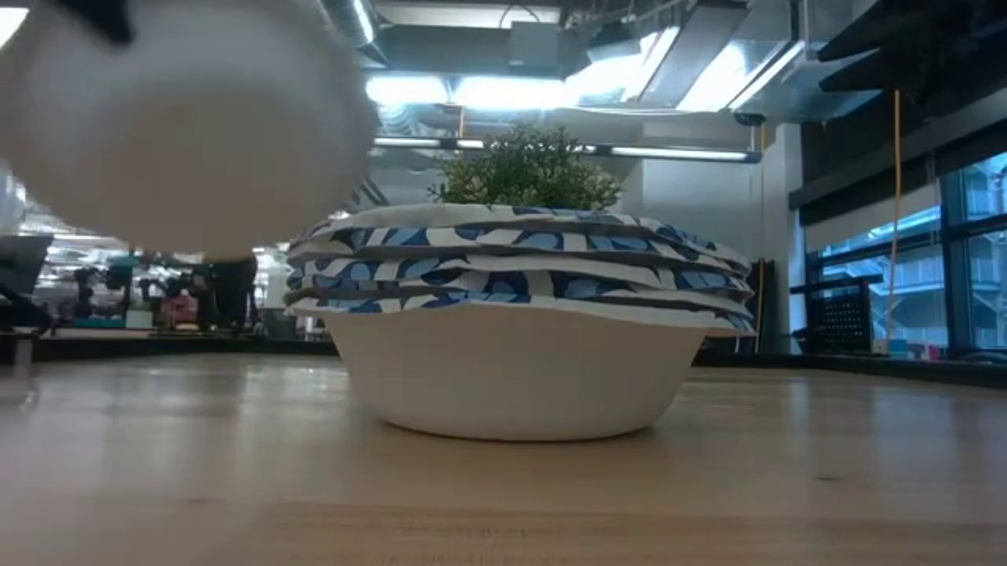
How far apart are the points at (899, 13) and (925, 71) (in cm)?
8.0
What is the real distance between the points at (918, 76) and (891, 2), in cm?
6.9
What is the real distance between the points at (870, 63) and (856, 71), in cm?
1.3
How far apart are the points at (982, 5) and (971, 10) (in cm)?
0.7
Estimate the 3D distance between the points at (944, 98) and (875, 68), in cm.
6.8
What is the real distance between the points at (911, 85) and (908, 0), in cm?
7.6
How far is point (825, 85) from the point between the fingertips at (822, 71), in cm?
1.7
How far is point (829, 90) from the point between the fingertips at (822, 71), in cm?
2.1
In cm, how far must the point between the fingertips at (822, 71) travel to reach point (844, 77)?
2.4
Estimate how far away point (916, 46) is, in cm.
45.2
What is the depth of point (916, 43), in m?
0.453
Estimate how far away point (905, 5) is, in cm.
41.2
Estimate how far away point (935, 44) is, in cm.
44.0
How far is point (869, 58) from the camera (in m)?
0.465
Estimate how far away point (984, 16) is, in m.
0.394
